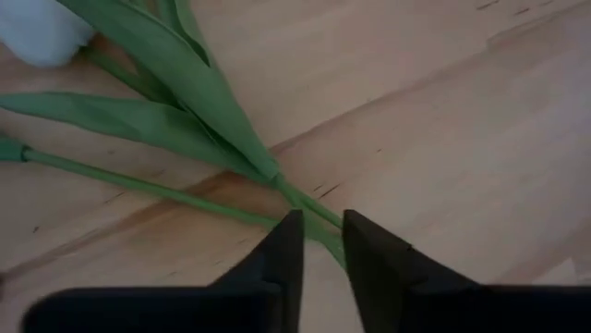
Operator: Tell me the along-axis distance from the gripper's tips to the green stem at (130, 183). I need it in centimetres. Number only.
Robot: 2.4
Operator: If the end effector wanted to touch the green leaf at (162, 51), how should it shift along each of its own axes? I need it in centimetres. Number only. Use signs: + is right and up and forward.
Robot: (-5.8, 5.9, 1.8)
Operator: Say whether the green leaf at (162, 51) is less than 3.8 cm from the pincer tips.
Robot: No
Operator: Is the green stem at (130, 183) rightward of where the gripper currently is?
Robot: No
